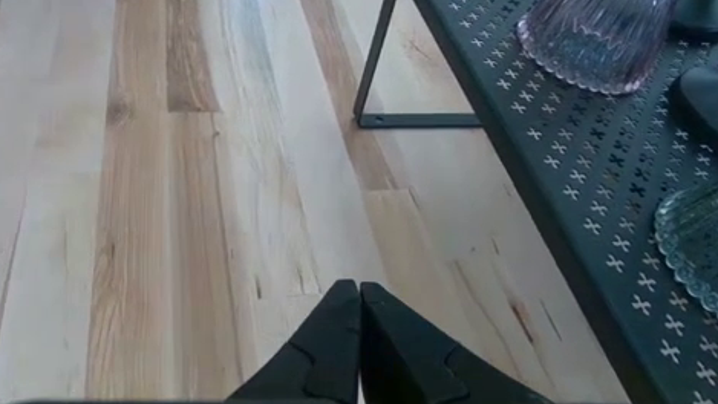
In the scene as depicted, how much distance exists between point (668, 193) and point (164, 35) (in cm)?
38.2

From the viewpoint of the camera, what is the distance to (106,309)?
0.258 metres

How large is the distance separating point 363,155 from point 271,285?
0.134 meters

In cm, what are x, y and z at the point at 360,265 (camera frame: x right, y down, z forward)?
(0.0, 4.0, 31.7)

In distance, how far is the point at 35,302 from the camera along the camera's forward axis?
9.89 inches

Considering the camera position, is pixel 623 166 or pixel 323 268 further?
pixel 323 268

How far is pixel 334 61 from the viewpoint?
1.467 feet

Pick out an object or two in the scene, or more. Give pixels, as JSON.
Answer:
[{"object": "pink glass holder", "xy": [602, 23]}]

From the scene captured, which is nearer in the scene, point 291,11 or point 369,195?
point 369,195

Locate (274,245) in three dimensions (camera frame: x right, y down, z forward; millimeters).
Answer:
(-54, 28, 311)

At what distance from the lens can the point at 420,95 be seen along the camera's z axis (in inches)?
17.42

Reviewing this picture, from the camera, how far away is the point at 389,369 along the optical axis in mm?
75

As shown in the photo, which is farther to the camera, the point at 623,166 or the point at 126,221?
the point at 126,221

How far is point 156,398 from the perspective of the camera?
9.33 inches

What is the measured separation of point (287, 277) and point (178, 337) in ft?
0.236

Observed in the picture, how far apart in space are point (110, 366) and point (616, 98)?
0.280 meters

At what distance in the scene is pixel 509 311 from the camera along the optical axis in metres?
0.322

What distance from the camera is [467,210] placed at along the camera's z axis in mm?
370
